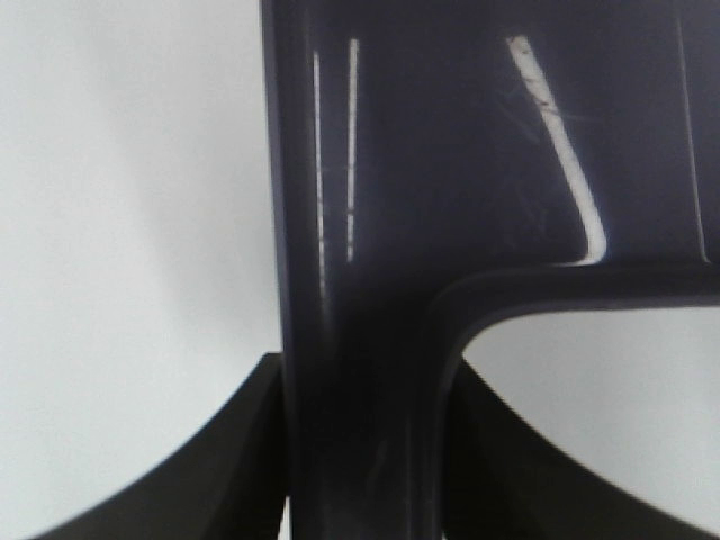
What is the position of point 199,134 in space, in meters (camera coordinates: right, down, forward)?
(-0.052, -0.036, 0.181)

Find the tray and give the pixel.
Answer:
(450,168)

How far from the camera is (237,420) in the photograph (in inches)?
3.46

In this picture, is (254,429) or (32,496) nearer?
(254,429)

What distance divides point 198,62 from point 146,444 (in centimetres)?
14.1

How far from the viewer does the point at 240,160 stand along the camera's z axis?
7.12 inches

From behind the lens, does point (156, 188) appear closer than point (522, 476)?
No

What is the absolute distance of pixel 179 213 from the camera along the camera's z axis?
0.19 metres

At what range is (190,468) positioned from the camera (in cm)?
7.5

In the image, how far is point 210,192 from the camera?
0.18 meters

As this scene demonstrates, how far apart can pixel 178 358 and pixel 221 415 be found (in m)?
0.12

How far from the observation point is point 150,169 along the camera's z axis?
0.19 m

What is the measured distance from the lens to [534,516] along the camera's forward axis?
63 millimetres

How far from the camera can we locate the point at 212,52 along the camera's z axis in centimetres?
17.4

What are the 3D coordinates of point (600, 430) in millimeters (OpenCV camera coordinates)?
(82, 63, 190)

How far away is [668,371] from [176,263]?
168mm

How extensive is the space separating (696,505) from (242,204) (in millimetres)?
184

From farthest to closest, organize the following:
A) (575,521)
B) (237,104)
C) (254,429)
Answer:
1. (237,104)
2. (254,429)
3. (575,521)
